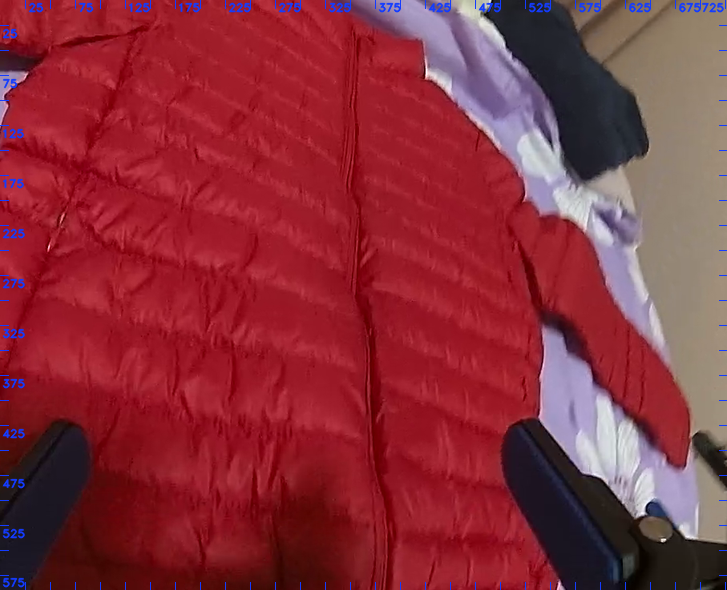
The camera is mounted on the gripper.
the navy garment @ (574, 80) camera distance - 61 cm
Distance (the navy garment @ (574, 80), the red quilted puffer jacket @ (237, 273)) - 60 cm
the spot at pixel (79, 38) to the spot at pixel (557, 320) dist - 47 cm
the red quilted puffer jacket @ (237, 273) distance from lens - 24 cm
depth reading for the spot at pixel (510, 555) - 27 cm
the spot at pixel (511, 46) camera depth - 61 cm
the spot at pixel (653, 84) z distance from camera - 127 cm
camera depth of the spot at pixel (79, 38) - 24 cm
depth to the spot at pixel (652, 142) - 124 cm
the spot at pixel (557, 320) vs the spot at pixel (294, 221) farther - the spot at pixel (557, 320)
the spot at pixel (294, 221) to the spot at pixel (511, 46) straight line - 52 cm
